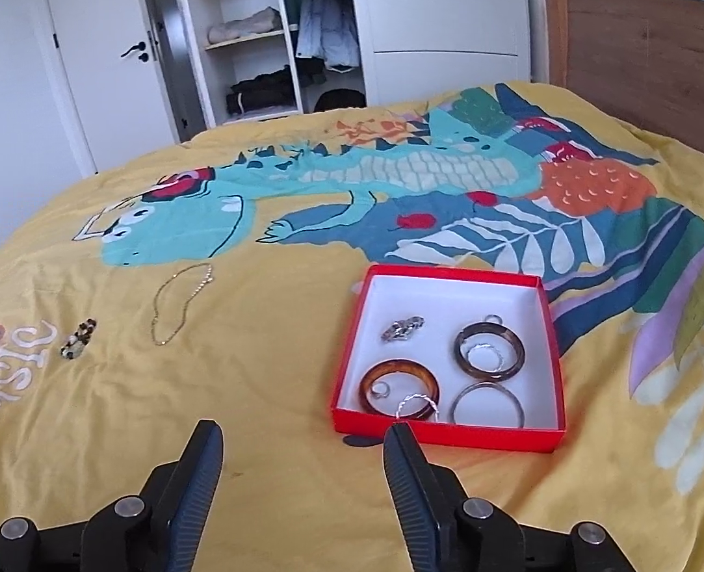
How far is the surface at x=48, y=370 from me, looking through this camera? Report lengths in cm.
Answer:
42.5 centimeters
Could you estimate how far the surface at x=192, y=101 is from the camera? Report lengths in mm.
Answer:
1903 millimeters
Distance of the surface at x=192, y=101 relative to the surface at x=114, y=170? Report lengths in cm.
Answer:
95.3 centimeters
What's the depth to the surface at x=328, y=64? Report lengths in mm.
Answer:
1486 millimeters
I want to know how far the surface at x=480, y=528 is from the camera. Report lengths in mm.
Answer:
66 millimeters
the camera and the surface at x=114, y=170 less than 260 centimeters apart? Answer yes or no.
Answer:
yes
